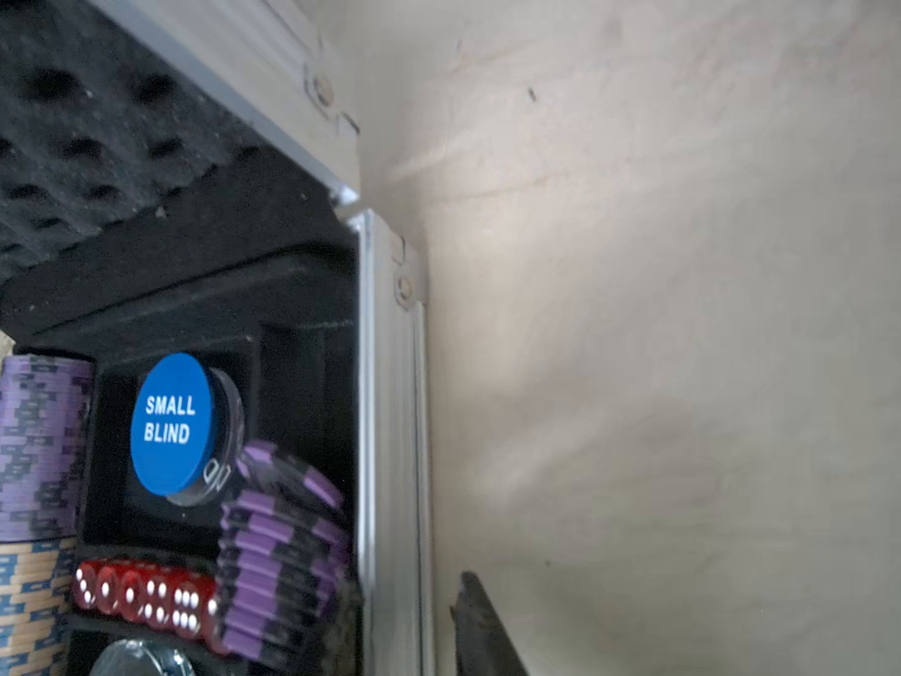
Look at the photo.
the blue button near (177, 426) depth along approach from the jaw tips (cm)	6
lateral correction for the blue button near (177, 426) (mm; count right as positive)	-85
